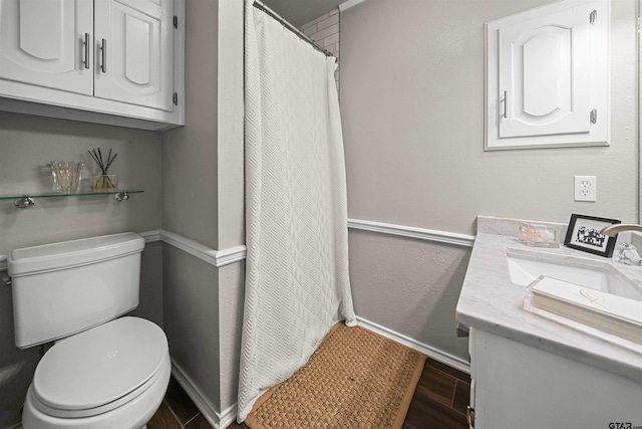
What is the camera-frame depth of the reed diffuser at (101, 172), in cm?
132.5
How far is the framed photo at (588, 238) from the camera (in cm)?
108.1
